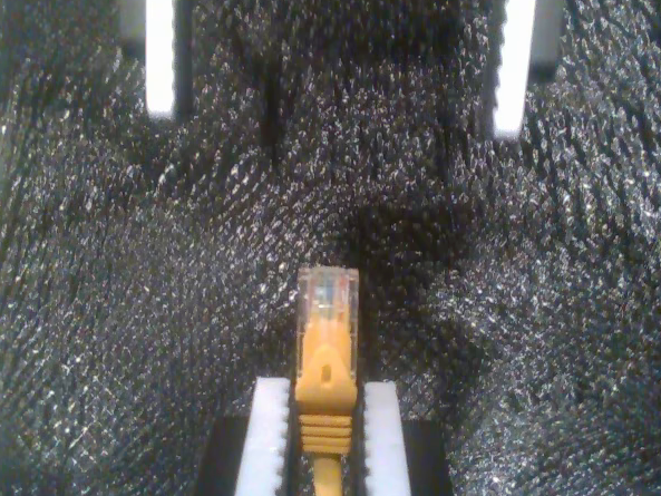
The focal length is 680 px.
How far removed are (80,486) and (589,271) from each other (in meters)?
0.313

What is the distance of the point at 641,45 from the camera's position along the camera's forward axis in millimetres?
414

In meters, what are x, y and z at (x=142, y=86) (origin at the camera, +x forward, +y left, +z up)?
(0.451, 0.124, 0.107)

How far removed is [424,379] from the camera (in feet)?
1.343

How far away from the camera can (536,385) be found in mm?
402

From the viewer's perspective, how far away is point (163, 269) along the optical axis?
1.439 ft

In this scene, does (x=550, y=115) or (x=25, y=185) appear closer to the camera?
(x=550, y=115)

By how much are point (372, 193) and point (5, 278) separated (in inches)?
9.87

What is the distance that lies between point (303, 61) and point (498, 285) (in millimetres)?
188

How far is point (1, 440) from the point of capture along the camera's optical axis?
0.443m

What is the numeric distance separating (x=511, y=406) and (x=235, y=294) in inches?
7.10

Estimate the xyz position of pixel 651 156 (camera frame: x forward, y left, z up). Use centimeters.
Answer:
(40.8, -19.2, 5.5)

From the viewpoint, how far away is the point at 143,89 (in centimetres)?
45.1

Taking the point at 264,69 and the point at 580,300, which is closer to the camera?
the point at 580,300

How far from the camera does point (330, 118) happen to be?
0.434 metres

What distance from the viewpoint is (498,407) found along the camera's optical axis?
1.320 feet

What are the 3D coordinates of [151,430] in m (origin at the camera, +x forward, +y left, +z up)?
(0.426, 0.112, -0.114)

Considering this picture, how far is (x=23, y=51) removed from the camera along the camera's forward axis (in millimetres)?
465

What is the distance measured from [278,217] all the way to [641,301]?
0.734 feet

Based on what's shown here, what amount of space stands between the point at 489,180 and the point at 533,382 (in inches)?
4.91
